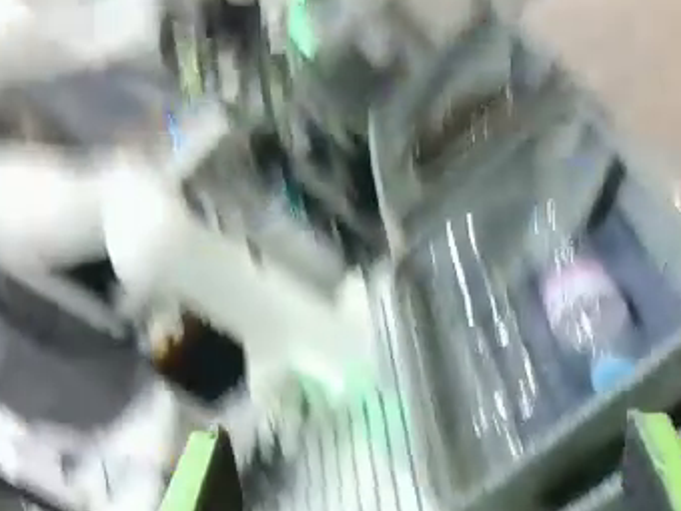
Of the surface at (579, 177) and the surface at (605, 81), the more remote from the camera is the surface at (605, 81).
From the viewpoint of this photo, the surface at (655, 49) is 26 inches away.
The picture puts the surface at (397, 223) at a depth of 28 inches.
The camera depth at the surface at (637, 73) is 26 inches.
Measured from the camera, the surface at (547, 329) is 21 inches away.
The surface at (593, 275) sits 21 inches from the camera.
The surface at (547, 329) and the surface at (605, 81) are 12 inches apart.
